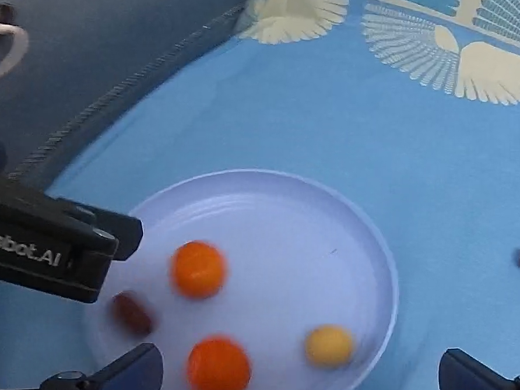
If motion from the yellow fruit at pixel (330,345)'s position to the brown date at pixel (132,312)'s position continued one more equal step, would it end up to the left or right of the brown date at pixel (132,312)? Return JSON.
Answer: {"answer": "left"}
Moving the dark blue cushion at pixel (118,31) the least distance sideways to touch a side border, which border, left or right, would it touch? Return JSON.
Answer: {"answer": "left"}
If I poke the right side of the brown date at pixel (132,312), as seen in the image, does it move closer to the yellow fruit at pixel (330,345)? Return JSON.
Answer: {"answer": "no"}
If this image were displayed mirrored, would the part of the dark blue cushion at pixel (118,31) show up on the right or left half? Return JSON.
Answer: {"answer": "right"}
